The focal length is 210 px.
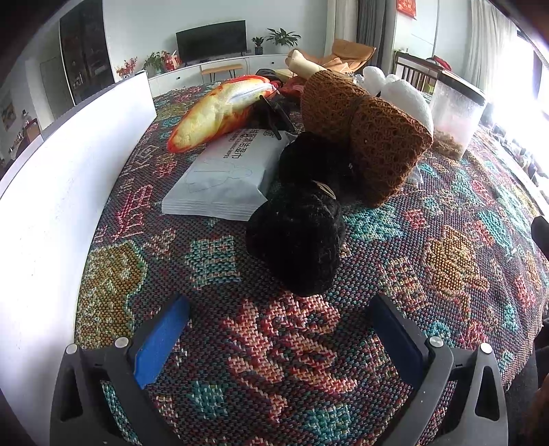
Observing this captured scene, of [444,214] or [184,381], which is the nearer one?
[184,381]

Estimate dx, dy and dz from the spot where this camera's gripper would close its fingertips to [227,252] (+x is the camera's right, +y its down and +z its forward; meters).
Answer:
(-0.031, -0.024, 0.001)

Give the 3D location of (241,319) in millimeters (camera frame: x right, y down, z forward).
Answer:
(-19, 45, 106)

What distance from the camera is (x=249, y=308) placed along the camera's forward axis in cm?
11.0

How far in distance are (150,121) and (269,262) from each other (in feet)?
1.173

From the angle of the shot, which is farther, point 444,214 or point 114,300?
point 444,214

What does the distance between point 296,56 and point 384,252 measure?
316mm

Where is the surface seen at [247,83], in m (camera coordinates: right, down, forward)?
(-0.027, -0.138, 0.154)

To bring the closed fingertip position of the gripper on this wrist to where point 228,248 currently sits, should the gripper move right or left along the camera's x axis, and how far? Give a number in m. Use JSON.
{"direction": "left", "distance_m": 0.031}

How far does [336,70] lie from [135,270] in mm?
2034

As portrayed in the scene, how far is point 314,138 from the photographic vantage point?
0.465ft

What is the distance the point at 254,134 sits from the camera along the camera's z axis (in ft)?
0.591

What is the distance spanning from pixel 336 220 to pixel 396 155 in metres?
0.070

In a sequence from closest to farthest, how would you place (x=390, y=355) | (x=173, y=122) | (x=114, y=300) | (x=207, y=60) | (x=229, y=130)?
(x=390, y=355)
(x=114, y=300)
(x=229, y=130)
(x=173, y=122)
(x=207, y=60)

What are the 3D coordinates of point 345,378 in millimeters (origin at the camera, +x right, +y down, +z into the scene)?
(34, 72, 85)

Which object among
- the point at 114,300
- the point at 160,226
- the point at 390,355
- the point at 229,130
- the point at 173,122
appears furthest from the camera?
the point at 173,122

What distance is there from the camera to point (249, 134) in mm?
180

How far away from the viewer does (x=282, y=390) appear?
0.272ft

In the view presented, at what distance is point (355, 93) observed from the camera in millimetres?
123

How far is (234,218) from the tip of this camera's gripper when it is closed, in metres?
0.056

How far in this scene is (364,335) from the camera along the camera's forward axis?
0.099 meters

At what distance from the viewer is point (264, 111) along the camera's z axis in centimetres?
18.0

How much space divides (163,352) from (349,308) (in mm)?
99

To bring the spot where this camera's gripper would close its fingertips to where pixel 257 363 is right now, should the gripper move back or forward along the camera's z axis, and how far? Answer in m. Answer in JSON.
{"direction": "back", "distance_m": 0.039}

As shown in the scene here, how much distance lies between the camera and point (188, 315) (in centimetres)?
10.6

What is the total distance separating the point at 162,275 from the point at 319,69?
0.333 metres

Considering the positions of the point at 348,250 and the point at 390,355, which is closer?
the point at 390,355
